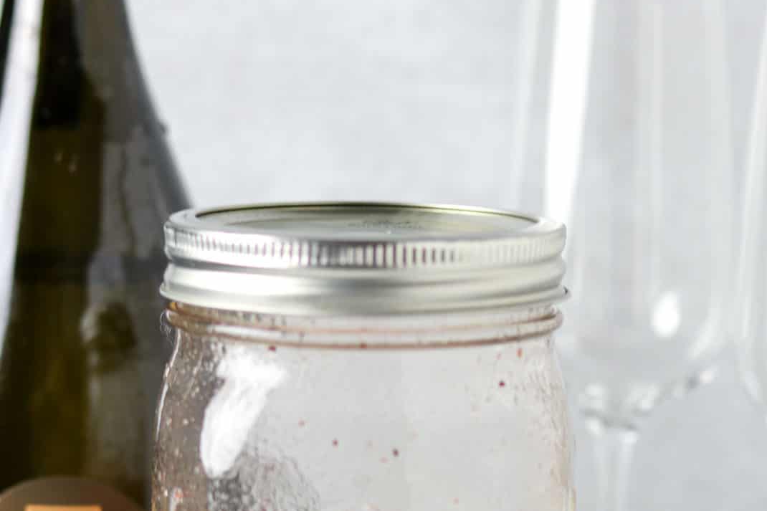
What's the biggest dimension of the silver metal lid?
8.6 centimeters
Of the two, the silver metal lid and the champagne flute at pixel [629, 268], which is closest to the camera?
The silver metal lid
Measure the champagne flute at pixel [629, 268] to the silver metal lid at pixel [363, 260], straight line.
20.4 centimeters
